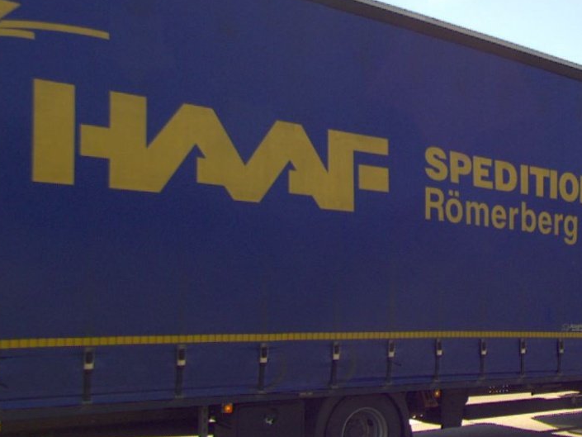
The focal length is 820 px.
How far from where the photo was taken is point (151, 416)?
629 cm

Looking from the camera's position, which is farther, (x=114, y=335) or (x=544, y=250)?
(x=544, y=250)

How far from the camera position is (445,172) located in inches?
291

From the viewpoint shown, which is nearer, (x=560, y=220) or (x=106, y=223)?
(x=106, y=223)

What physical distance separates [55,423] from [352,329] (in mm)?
2271

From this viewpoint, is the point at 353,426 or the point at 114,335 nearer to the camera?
the point at 114,335

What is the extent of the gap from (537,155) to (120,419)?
4498mm

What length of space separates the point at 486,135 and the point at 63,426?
14.2 ft

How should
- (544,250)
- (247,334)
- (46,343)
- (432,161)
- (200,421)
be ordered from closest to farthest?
(46,343)
(247,334)
(200,421)
(432,161)
(544,250)

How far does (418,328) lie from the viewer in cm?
708

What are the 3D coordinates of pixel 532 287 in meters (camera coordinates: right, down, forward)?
(2.36, 0.64, 7.84)

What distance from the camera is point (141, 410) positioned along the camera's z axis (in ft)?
21.9

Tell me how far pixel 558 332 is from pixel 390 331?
2.12m

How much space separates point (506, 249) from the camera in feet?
25.2

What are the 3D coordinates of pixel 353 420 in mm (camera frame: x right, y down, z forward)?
(531, 1690, 7096)

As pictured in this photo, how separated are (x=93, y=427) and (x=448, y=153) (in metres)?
3.70

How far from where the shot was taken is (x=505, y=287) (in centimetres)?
764

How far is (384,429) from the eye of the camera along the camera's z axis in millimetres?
7322

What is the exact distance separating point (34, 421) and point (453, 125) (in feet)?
13.6

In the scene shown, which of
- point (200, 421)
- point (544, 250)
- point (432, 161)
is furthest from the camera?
point (544, 250)

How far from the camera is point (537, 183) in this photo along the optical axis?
796 centimetres

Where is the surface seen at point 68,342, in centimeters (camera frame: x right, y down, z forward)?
(-141, 79, 578)

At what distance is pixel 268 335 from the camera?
6.43 m
